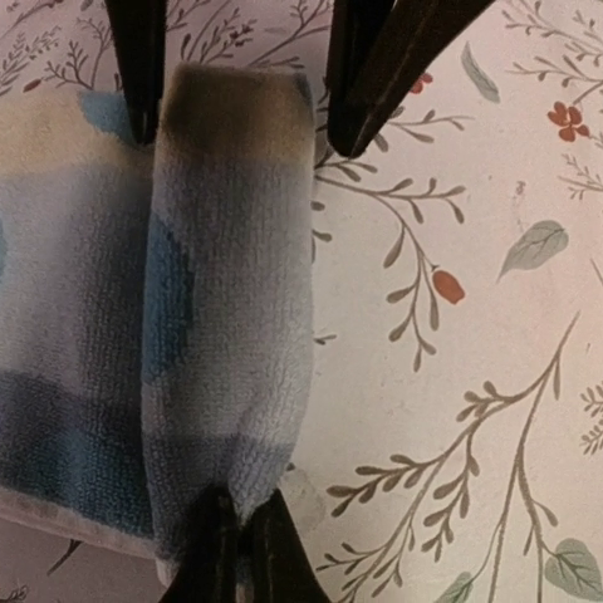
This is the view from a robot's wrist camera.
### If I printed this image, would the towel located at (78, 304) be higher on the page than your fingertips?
Yes.

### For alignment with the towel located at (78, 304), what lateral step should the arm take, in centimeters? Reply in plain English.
In the left-right direction, the towel located at (78, 304) is displaced from the claw by 4.8 centimeters left.

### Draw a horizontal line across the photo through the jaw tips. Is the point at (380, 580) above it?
No.

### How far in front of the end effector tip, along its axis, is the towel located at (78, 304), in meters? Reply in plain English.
The forward distance from the fingertips along the tool axis to the towel located at (78, 304) is 0.043 meters.

